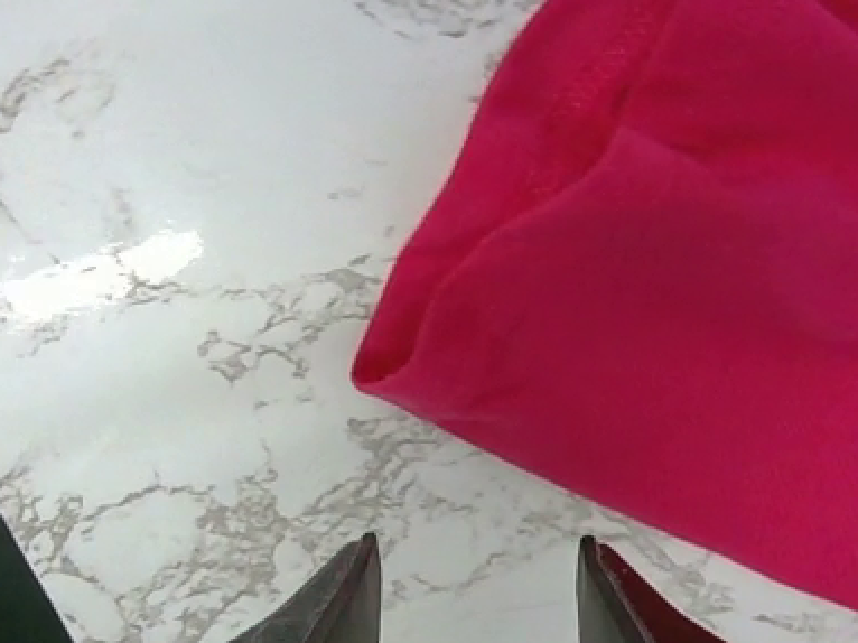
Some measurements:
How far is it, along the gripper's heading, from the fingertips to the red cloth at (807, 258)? 8 cm.
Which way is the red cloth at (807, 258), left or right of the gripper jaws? Right.
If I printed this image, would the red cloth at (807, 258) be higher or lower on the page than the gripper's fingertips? Higher.
